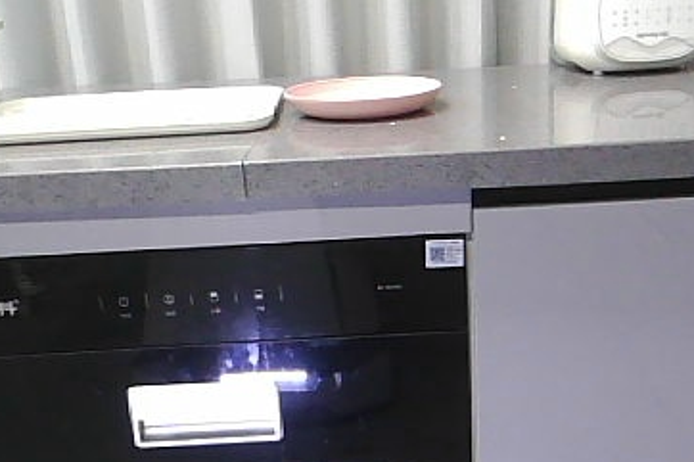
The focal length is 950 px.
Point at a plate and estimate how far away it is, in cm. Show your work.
Pixel: (355, 104)
Endpoints: (288, 101), (436, 94)
Apparent size = √((436 - 288)² + (101 - 94)²) = 148 px
Real size ≈ 17.4 cm
Distance = focal length × real size / apparent size = 950 × 17.4 / 148 = 111.7 cm
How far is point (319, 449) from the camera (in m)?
1.07
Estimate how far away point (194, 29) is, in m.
1.53
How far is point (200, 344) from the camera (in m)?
1.02
